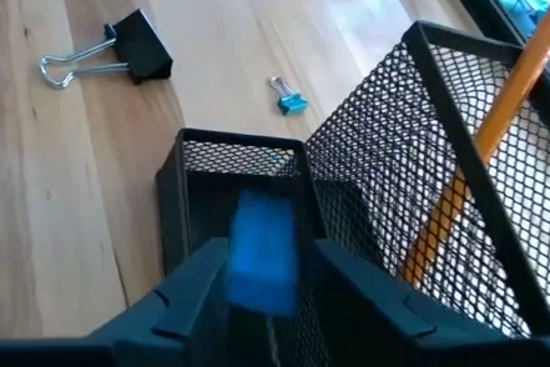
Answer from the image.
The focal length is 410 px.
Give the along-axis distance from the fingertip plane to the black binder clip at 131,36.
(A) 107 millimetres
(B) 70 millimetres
(A) 107 millimetres
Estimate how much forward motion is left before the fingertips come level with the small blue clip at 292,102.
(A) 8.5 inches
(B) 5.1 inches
(B) 5.1 inches
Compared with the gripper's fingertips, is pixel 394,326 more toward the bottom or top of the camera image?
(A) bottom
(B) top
(A) bottom
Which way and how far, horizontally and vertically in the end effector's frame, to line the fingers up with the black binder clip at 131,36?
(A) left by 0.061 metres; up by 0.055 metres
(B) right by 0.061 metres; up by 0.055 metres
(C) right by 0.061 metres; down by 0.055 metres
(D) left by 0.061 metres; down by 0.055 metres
(A) left by 0.061 metres; up by 0.055 metres
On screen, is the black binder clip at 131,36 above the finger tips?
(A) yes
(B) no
(A) yes
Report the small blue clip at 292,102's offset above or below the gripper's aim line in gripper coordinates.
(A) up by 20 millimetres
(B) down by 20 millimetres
(A) up by 20 millimetres
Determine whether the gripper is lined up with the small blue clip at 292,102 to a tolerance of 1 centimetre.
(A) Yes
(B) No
(B) No
